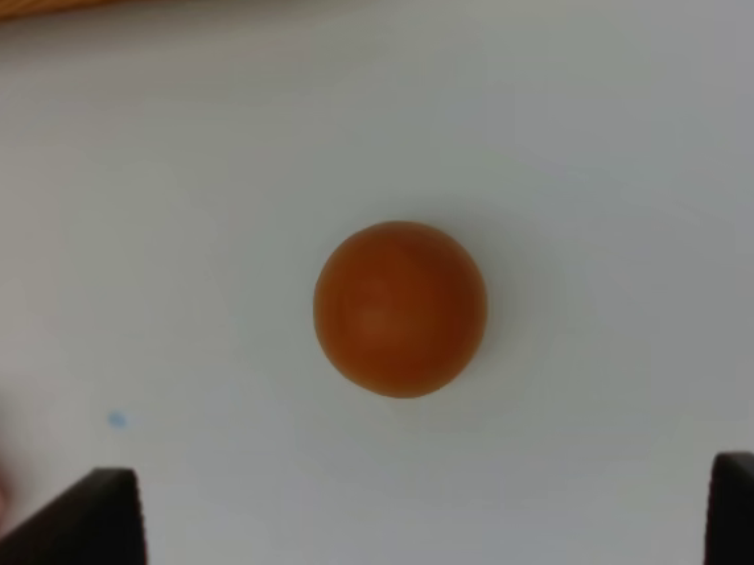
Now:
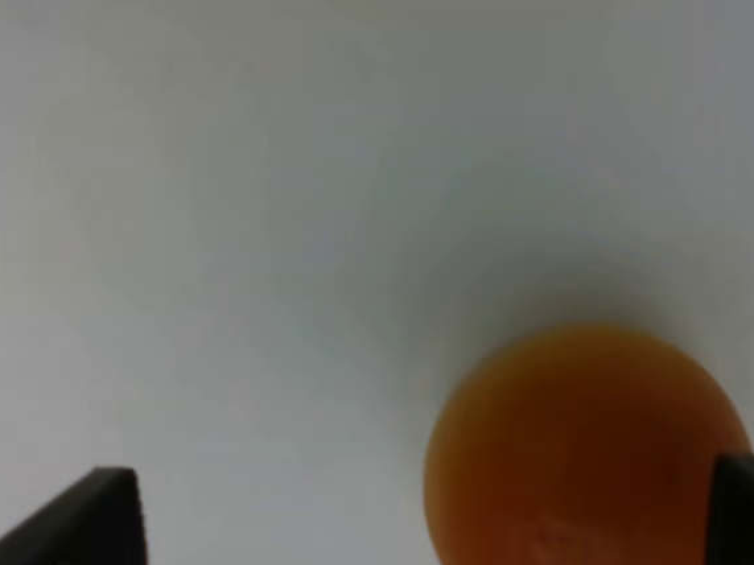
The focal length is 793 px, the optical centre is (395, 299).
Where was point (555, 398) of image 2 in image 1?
[364, 243]
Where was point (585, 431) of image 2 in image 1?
[377, 250]
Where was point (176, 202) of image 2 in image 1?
[175, 210]
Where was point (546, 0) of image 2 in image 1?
[353, 84]
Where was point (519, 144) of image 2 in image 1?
[352, 153]
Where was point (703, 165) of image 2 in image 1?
[446, 150]
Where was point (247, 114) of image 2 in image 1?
[210, 160]
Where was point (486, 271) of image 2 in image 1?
[344, 221]
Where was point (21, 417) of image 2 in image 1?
[92, 346]
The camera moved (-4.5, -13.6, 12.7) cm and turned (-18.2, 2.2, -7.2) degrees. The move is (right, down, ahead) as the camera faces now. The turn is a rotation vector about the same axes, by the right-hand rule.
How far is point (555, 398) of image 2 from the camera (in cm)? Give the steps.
Match in image 1: (364, 243)
Lens distortion: small
Without the rotation = (364, 243) rotated by (18.2, -2.2, 7.2) degrees = (354, -31)
Shift in y = -31 - 398 = -429 px
Pixels from centre = -31 - 299 = -330 px
Depth = (focal length * move down - pixels from centre * move ahead) / shift = (793 * (-13.6) - (-330) * 12.7) / (-429) = (-10784.8 - (-4191)) / (-429) = -6593.8 / (-429) = 15.4 cm
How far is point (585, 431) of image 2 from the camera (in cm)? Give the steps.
Match in image 1: (377, 250)
Lens distortion: small
Without the rotation = (377, 250) rotated by (18.2, -2.2, 7.2) degrees = (367, -21)
Shift in y = -21 - 431 = -452 px
Pixels from centre = -21 - 299 = -320 px
Depth = (focal length * move down - pixels from centre * move ahead) / shift = (793 * (-13.6) - (-320) * 12.7) / (-452) = (-10784.8 - (-4064)) / (-452) = -6720.8 / (-452) = 14.9 cm
